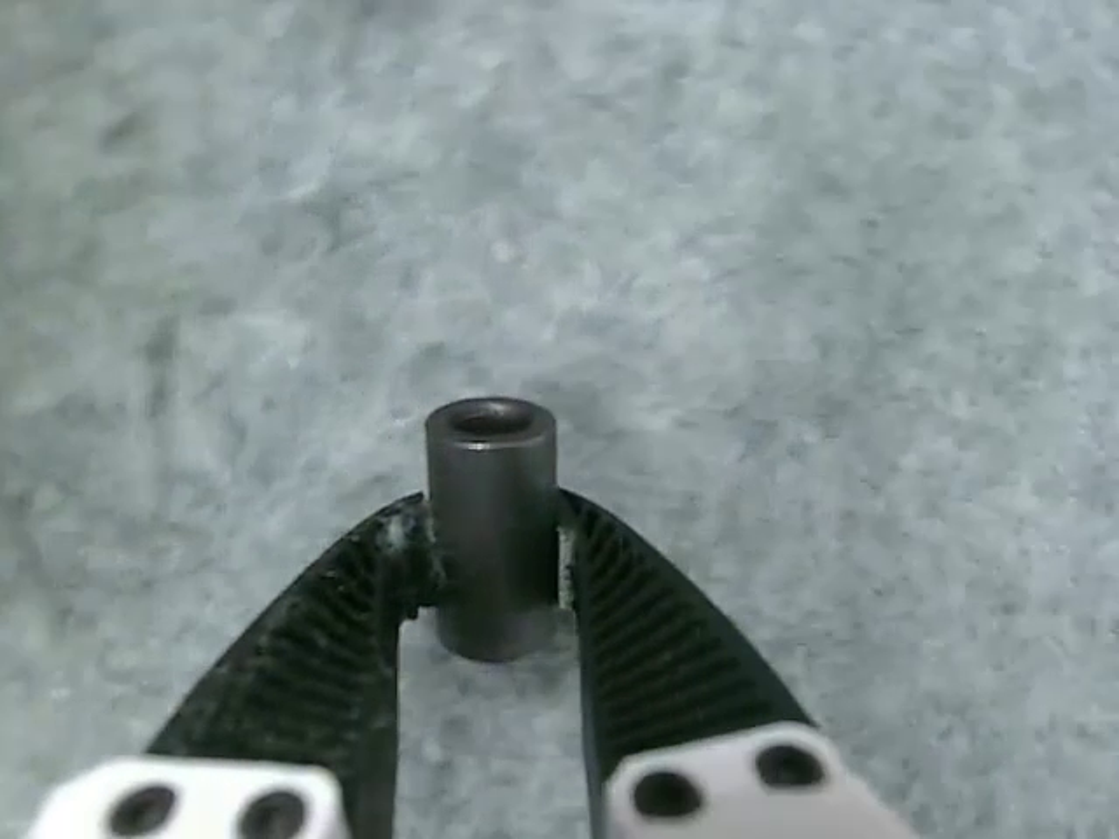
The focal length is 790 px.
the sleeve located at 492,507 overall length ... 4 centimetres
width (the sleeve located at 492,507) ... 2 centimetres
